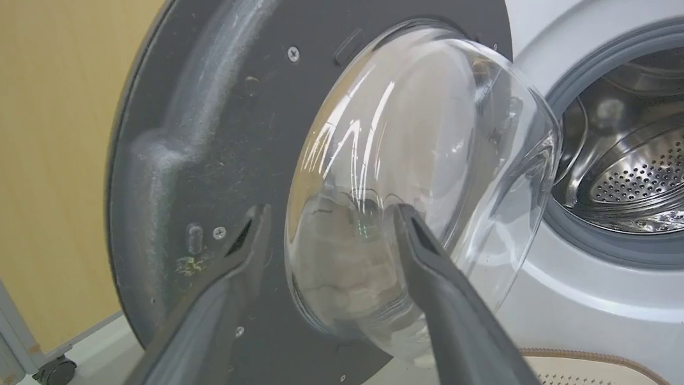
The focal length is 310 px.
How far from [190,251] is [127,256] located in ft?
0.098

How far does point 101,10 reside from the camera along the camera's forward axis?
56.1 cm

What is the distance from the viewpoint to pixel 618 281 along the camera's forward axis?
48.5 centimetres

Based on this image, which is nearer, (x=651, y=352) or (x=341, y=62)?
(x=341, y=62)

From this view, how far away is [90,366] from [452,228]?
0.874 metres

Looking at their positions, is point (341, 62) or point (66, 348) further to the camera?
point (66, 348)

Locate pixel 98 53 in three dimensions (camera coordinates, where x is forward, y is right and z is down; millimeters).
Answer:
(576, -465, -265)

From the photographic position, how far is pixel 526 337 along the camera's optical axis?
1.909 ft

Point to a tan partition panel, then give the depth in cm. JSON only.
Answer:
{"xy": [10, 133], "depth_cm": 49.6}

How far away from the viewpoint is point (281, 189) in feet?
0.657

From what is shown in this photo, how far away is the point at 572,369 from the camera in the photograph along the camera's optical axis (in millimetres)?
519

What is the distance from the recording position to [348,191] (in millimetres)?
205

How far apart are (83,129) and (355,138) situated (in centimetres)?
64.2

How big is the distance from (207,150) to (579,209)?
0.928 meters

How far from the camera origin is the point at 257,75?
168mm

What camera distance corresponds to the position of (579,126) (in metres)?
0.750

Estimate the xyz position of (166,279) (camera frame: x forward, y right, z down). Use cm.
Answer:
(16.4, -9.4, 4.7)

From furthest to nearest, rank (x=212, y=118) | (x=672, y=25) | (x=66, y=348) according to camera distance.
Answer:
(x=66, y=348)
(x=672, y=25)
(x=212, y=118)
